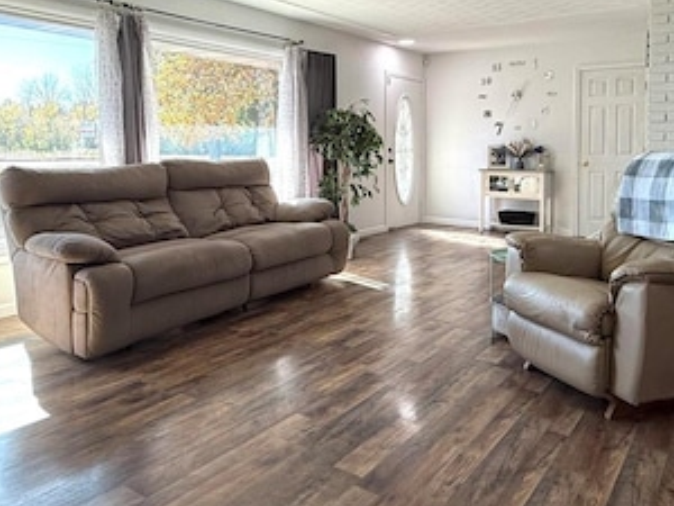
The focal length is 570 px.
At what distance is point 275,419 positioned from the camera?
2.50 m

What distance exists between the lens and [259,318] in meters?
3.89

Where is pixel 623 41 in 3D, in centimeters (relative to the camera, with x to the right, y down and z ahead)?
(324, -240, 605)

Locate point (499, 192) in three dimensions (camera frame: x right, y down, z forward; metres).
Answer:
(2.05, -0.80, 7.05)

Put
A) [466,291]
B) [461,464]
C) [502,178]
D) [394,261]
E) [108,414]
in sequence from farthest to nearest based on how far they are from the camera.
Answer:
[502,178] > [394,261] > [466,291] > [108,414] > [461,464]

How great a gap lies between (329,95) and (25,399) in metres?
4.28

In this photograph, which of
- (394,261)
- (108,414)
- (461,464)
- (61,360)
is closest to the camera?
(461,464)

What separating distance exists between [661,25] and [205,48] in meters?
3.61

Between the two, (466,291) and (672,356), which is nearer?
(672,356)

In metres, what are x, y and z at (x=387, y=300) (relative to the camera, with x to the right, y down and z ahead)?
(0.38, 0.30, 4.25)

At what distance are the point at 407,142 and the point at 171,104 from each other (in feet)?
11.8

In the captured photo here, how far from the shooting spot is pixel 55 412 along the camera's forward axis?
2.61 meters

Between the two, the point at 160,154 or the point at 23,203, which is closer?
the point at 23,203

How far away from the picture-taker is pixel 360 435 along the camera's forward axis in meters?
2.36

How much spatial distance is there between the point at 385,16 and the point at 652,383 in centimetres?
433

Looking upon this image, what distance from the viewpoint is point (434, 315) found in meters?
3.83

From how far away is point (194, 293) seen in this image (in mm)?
3513

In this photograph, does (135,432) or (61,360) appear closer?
(135,432)

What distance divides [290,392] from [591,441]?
4.19 ft

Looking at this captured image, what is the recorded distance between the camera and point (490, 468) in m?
2.11

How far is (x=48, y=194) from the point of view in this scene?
3519mm

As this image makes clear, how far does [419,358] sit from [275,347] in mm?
809

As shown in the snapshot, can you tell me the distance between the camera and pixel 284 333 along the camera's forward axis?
3.57 m
